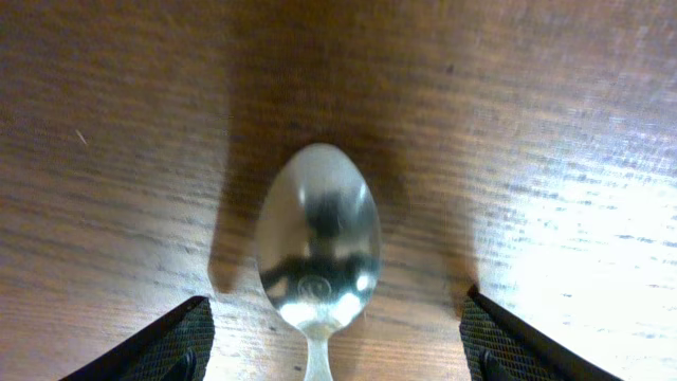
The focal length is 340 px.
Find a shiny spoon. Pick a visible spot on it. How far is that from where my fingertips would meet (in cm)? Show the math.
Where the fingertips would meet: at (336, 313), depth ≈ 9.5 cm
Shiny spoon: at (318, 227), depth ≈ 7.3 cm
Forward = object depth - fingertip depth = 7.3 - 9.5 = -2.2 cm
Right of the fingertips ≈ -0.3 cm
Down from the fingertips ≈ -2.6 cm
Distance = sqrt(forward^2 + right^2 + down^2) = sqrt((-2.2)^2 + (-0.3)^2 + (-2.6)^2) = 3.4 cm
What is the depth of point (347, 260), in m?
0.075
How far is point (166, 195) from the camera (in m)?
0.083
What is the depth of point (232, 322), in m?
0.106
